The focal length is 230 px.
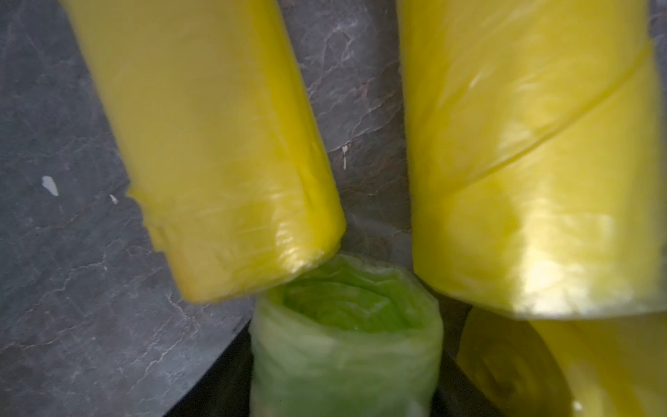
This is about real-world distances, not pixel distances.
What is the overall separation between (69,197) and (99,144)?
0.030 metres

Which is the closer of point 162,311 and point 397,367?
point 397,367

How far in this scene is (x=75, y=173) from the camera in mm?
108

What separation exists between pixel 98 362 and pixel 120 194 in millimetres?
83

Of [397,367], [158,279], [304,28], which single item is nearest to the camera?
[397,367]

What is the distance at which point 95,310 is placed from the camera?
4.52 inches

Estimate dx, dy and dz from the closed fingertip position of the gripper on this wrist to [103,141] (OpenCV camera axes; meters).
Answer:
(-0.103, -0.075, 0.009)

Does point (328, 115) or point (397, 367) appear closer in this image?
point (397, 367)

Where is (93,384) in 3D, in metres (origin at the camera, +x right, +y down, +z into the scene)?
(-0.123, 0.089, 0.120)

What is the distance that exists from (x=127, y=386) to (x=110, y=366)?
0.49 inches

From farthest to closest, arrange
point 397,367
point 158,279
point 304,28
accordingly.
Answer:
point 158,279 > point 304,28 > point 397,367

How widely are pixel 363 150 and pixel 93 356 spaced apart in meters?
0.164

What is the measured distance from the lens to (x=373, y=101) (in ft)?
0.285

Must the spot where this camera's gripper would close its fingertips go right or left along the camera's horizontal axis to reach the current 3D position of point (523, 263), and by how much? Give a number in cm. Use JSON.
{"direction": "right", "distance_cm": 4.0}

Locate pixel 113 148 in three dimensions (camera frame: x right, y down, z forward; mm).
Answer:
(-98, -21, 104)

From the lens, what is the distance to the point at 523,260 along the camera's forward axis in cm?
4.9

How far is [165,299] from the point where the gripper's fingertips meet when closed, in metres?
0.080

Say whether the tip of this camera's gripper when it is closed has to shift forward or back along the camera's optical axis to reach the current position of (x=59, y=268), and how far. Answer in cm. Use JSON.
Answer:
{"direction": "forward", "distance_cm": 1.9}

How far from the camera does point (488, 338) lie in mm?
76

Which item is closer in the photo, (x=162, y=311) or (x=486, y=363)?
(x=486, y=363)

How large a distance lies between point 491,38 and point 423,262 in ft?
0.165

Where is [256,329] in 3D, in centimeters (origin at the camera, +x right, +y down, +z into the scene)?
(-2.2, 3.5, 6.8)

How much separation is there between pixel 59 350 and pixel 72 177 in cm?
8.5

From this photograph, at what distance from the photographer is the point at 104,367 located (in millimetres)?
118

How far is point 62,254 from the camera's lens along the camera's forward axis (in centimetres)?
11.4

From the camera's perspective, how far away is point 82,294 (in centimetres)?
11.5

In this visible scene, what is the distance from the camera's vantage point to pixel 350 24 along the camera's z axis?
0.280ft
